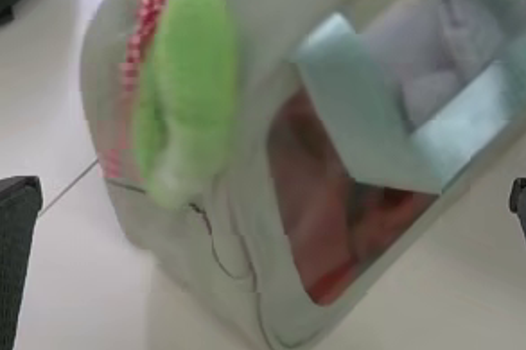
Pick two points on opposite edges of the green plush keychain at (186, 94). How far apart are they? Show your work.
Real size ≈ 2.8 cm
Opposite edges: (138, 88), (236, 101)
Apparent size = √((236 − 138)² + (101 − 88)²) = 99 px
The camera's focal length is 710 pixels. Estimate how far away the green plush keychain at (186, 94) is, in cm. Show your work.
Distance from the camera = focal length × real size ÷ apparent size = 710 × 2.8 ÷ 99 = 20.1 cm
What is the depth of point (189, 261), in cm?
25.0
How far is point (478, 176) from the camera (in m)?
0.332
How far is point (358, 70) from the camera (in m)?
0.222
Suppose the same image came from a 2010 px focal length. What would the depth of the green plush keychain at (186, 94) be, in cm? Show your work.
Distance from the camera = focal length × real size ÷ apparent size = 2010 × 2.8 ÷ 99 = 56.8 cm
